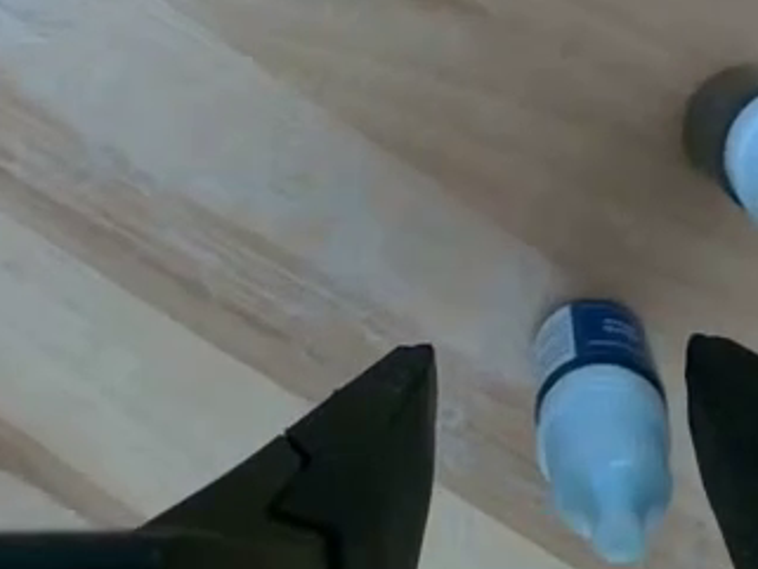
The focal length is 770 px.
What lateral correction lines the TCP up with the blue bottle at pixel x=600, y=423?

Just about 0.4 cm right.

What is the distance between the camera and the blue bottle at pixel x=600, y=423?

About 9.4 cm.

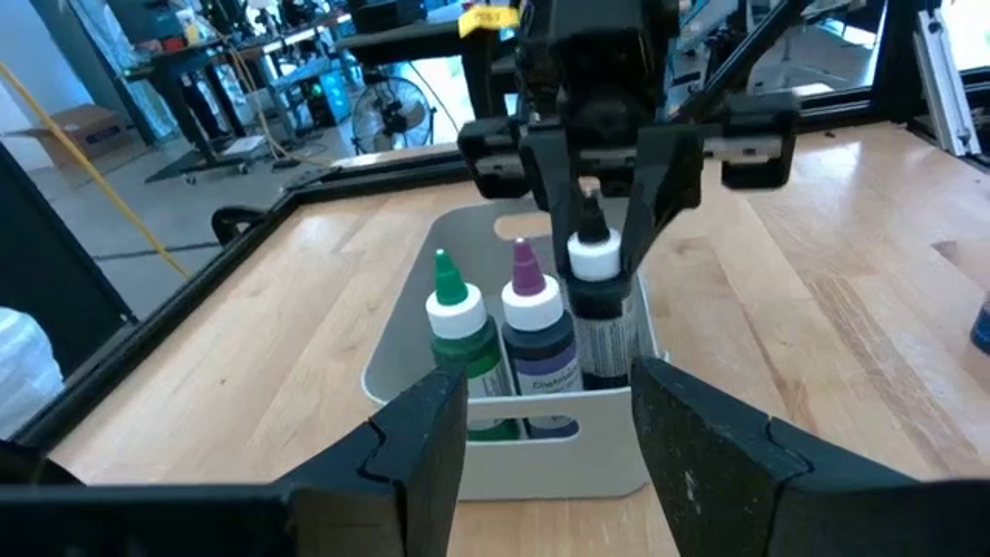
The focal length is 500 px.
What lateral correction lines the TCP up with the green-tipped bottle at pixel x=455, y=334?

Just about 3.0 cm left.

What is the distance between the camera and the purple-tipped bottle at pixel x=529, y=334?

About 22.8 cm.

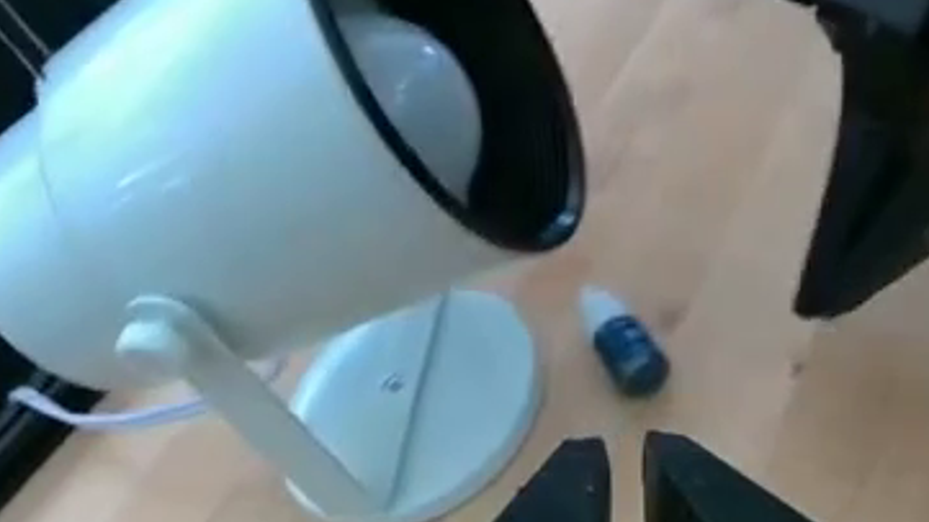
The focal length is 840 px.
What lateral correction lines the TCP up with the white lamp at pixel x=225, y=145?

Just about 7.6 cm left.

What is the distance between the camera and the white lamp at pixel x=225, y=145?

About 17.3 cm.

